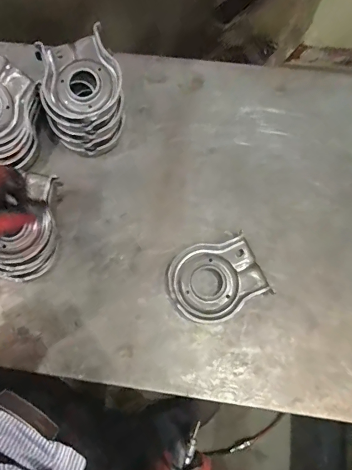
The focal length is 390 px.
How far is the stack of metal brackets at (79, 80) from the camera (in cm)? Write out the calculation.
Opposite edges: (96, 22), (96, 155)
Real size ≈ 19.3 cm
Size in pixels = 155 - 22 = 133 px
Depth = focal length × real size / size in pixels = 390 × 19.3 / 133 = 56.6 cm
